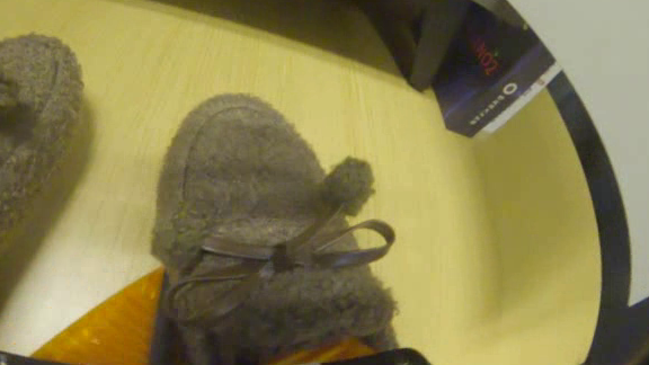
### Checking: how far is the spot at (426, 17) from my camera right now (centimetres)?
26.8 centimetres

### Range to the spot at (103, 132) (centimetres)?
15.8 centimetres

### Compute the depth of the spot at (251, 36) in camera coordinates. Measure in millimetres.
252 millimetres

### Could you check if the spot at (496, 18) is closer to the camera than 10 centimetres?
no

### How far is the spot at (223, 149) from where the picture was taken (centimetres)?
14.0 centimetres

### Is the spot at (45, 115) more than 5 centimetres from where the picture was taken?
yes

